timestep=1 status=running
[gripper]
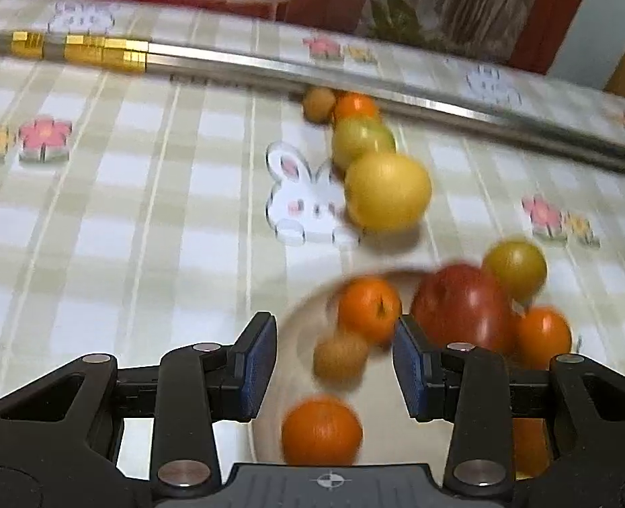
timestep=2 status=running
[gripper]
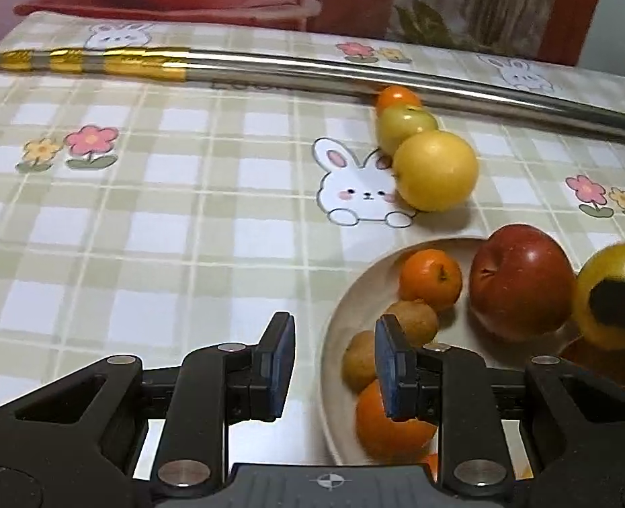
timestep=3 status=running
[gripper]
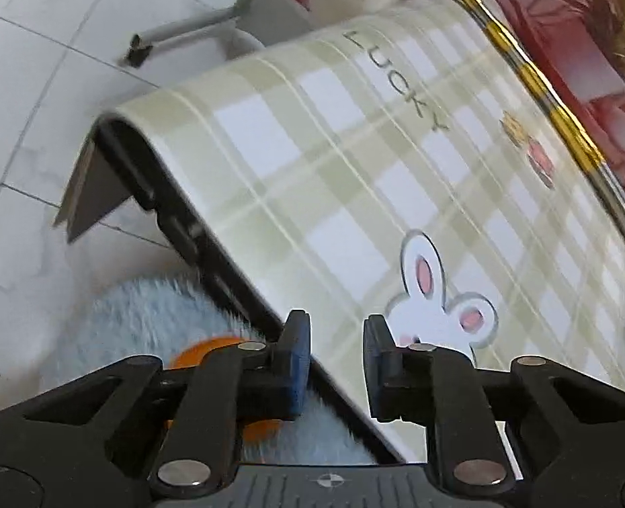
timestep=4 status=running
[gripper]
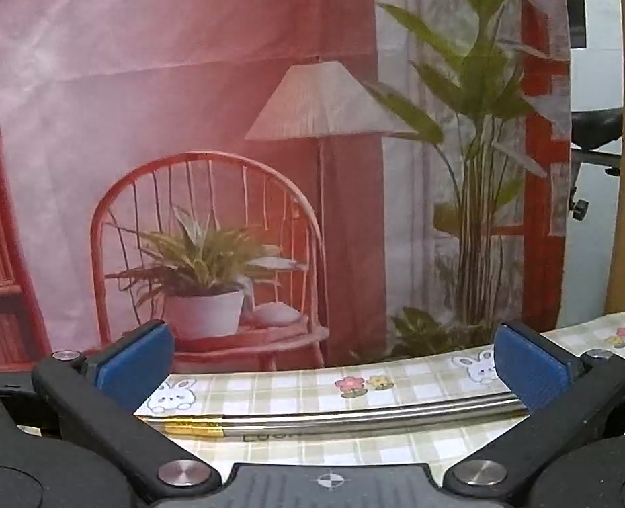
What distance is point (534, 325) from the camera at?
The distance from the camera to point (534, 325) is 99 centimetres.

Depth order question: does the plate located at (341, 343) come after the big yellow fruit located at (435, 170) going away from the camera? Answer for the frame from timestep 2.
no

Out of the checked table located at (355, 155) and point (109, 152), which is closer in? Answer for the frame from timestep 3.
Of the checked table located at (355, 155) and point (109, 152), the lower depth value goes to point (109, 152).

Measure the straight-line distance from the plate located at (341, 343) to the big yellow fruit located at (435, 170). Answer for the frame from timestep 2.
The distance of the plate located at (341, 343) from the big yellow fruit located at (435, 170) is about 14 centimetres.

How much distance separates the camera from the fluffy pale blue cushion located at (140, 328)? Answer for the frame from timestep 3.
The distance from the camera to the fluffy pale blue cushion located at (140, 328) comes out to 17 centimetres.

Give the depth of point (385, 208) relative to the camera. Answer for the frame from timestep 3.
The range from the camera to point (385, 208) is 24 centimetres.

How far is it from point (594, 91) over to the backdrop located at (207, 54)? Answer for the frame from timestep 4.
The straight-line distance between point (594, 91) and the backdrop located at (207, 54) is 102 centimetres.

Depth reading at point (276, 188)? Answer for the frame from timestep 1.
The picture puts point (276, 188) at a depth of 35 centimetres.

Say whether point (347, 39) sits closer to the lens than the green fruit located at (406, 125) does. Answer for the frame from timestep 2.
no

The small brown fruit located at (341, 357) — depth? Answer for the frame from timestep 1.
Along the camera's viewing axis, the small brown fruit located at (341, 357) is 25 centimetres out.

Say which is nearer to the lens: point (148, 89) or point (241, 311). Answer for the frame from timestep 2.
Of point (148, 89) and point (241, 311), nearest the camera position is point (241, 311).

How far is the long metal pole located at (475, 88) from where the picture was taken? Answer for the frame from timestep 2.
In camera coordinates, the long metal pole located at (475, 88) has a depth of 43 centimetres.

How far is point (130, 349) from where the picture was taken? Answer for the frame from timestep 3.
The camera is separated from point (130, 349) by 16 centimetres.

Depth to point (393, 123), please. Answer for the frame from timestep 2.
Looking through the camera, point (393, 123) is about 35 centimetres away.

